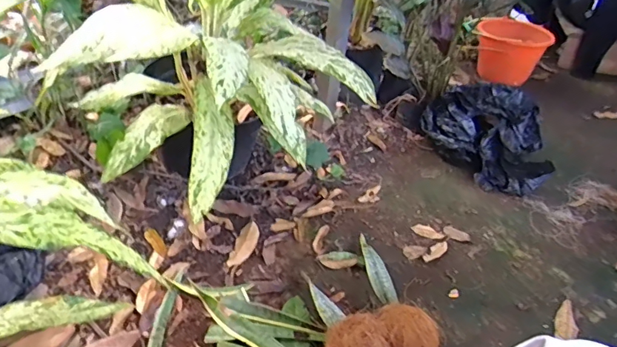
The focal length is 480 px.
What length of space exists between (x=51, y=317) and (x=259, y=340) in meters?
0.350

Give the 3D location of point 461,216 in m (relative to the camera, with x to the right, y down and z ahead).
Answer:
(0.382, 0.107, 1.189)

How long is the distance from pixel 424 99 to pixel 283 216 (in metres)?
0.597

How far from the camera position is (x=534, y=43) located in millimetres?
1650

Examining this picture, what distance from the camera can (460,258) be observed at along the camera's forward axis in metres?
1.083

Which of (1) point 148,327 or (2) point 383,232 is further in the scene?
(2) point 383,232

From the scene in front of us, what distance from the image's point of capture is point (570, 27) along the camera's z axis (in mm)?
1769

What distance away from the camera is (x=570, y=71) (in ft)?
6.199

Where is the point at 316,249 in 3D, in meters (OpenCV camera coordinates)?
(0.019, 0.174, 1.098)

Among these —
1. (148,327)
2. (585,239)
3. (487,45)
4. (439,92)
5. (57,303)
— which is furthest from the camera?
(487,45)

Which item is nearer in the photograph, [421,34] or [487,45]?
[421,34]

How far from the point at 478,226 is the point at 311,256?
41.5cm

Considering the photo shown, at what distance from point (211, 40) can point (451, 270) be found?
693 millimetres

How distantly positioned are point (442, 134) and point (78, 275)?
0.985 meters

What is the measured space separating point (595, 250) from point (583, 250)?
2.8cm

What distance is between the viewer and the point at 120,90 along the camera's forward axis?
103.9cm

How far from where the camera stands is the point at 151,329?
92.3 centimetres

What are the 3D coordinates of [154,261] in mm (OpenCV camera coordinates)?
(-331, 190, 1025)

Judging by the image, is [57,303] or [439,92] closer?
[57,303]

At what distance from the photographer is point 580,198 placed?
1245mm

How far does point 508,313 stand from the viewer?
970 mm

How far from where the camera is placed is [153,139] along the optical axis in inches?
35.53

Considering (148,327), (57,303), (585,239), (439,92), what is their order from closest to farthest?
1. (57,303)
2. (148,327)
3. (585,239)
4. (439,92)
